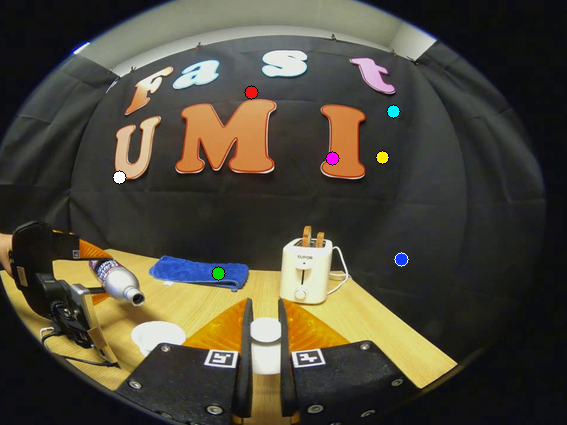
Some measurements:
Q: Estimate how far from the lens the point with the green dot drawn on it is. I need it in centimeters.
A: 57.3 cm
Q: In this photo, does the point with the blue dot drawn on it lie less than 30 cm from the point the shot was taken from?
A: no
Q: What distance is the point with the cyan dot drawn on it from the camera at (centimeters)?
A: 53.1 cm
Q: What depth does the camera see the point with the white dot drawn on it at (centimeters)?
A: 60.4 cm
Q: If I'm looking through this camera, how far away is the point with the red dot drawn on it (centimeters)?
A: 58.0 cm
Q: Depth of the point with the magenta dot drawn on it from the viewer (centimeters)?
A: 58.5 cm
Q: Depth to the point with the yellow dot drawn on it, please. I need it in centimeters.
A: 56.3 cm
